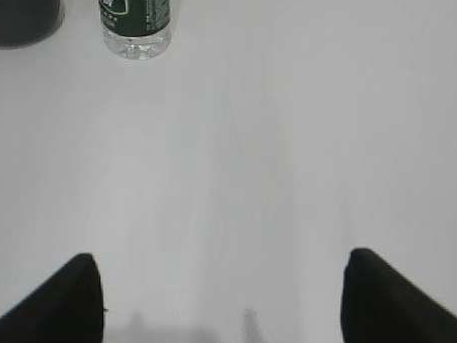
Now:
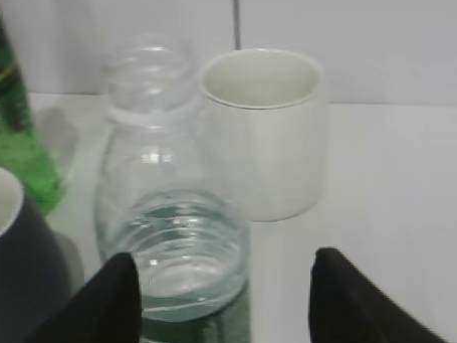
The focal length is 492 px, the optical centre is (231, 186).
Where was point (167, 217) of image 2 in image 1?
out of view
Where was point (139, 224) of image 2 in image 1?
out of view
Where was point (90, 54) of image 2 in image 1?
out of view
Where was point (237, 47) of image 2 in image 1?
out of view
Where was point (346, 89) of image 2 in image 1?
out of view
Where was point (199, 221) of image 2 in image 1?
out of view
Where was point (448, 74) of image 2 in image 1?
out of view
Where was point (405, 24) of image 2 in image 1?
out of view
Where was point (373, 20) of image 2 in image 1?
out of view
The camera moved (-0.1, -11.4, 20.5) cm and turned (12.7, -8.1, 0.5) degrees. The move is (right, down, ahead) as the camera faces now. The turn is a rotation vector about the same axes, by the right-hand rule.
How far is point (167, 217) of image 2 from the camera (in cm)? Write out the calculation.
In image 1: out of view, so can't triangulate
Depth: about 16.7 cm
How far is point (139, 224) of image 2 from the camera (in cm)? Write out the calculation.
In image 1: out of view, so can't triangulate
Depth: about 16.6 cm
